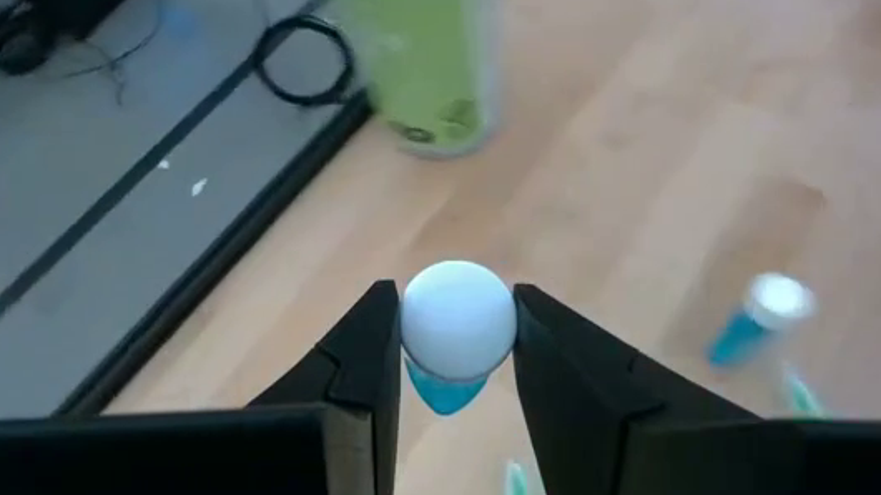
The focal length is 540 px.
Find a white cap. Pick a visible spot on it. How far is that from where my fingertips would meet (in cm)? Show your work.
Where the fingertips would meet: pixel (461, 303), depth ~ 11.0 cm
White cap: pixel (778, 301), depth ~ 27.5 cm
Forward = object depth - fingertip depth = 27.5 - 11.0 = 16.5 cm
Right of the fingertips ~ 17.9 cm
Down from the fingertips ~ 2.8 cm
Straight-line distance = sqrt(forward**2 + right**2 + down**2) = sqrt(16.5**2 + 17.9**2 + 2.8**2) = 24.5 cm
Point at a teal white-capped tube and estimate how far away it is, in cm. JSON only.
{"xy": [457, 303], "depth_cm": 10.0}
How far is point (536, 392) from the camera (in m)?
0.088
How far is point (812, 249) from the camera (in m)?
0.369
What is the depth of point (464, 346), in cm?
9.8
